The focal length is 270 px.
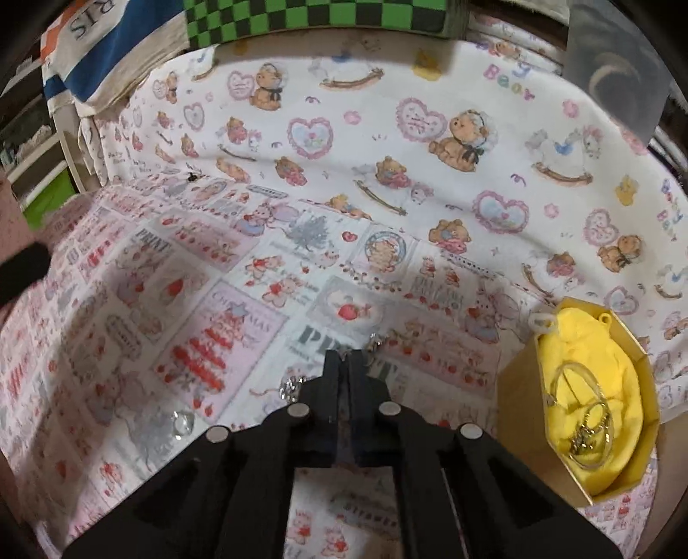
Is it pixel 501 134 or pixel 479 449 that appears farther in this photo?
pixel 501 134

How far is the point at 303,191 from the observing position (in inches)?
8.06

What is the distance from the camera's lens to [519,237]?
139mm

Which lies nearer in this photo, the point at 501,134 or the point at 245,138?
the point at 501,134

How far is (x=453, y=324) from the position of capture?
14.5 centimetres

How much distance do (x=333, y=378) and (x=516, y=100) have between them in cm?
15.7

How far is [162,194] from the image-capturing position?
0.729 ft

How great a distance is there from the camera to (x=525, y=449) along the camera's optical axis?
7.8 centimetres

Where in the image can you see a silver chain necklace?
[292,387]

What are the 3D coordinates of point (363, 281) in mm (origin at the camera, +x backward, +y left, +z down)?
(-160, -13, -5)

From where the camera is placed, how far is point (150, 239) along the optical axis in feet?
0.569

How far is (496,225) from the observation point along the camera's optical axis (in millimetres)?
143

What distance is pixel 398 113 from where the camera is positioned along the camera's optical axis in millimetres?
121

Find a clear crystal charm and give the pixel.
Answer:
[183,423]

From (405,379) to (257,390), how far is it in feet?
0.241

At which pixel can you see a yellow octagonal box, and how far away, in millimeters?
(516, 387), 104 millimeters

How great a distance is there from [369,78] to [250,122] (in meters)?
0.101

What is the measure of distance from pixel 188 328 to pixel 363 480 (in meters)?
0.123

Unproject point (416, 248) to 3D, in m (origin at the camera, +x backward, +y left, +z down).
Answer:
(-0.177, -0.052, -0.029)

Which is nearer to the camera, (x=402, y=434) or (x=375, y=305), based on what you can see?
(x=402, y=434)
